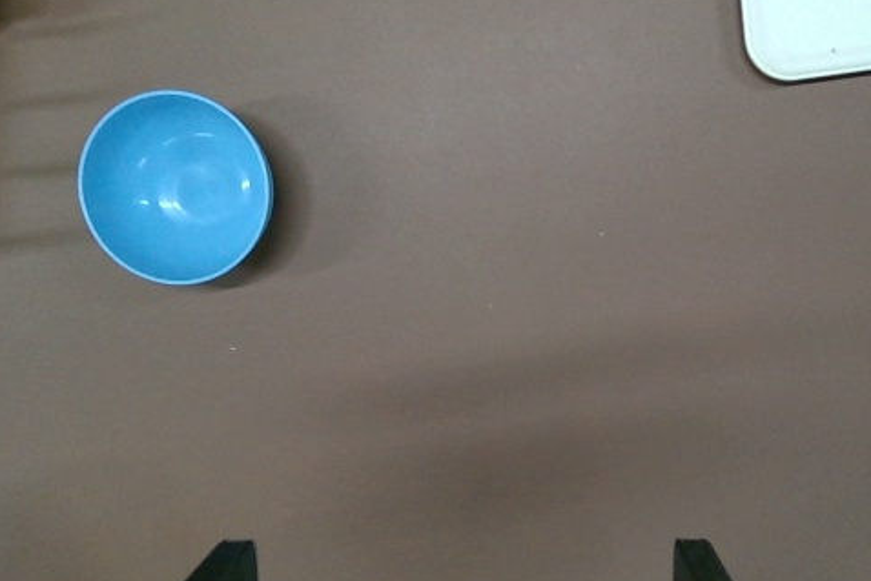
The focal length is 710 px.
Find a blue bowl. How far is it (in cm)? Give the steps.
Pixel: (172, 172)
Endpoints: (175, 91), (175, 283)
Span in the image = 283 − 91 = 192 px
True span ≈ 13.4 cm
Distance from the camera = focal length × true span / span in the image = 710 × 13.4 / 192 = 49.6 cm
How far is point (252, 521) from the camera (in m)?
0.57
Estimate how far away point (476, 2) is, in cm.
52.1
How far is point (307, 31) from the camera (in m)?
0.53
